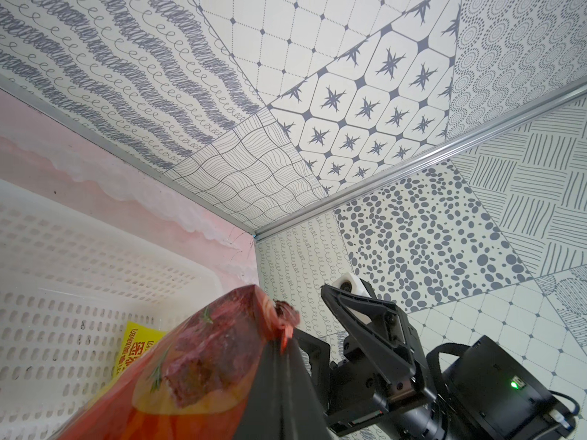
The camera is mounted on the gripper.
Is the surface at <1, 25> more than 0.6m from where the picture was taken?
no
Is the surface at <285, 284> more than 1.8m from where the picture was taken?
no
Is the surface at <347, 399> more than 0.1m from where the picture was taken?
yes
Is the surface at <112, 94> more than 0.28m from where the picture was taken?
yes
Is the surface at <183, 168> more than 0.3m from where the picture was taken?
yes
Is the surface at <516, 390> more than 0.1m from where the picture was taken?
yes
